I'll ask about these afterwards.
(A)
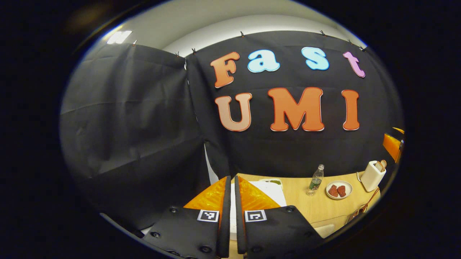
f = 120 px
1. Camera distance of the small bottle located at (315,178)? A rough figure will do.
~42 cm
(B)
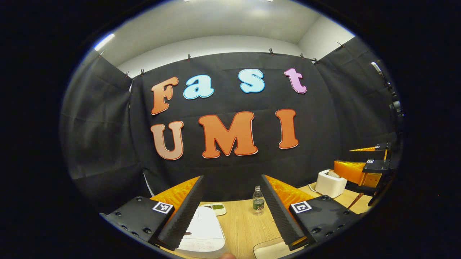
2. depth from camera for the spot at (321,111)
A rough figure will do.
~63 cm
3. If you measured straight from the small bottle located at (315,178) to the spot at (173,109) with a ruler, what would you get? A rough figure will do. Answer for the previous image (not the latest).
~112 cm
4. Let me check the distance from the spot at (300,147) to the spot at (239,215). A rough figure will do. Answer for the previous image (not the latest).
~76 cm
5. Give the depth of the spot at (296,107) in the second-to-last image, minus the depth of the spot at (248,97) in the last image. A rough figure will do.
-10 cm
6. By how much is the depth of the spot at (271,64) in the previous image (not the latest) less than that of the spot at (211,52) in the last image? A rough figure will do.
30 cm
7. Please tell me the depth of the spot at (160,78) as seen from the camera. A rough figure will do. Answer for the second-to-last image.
~75 cm
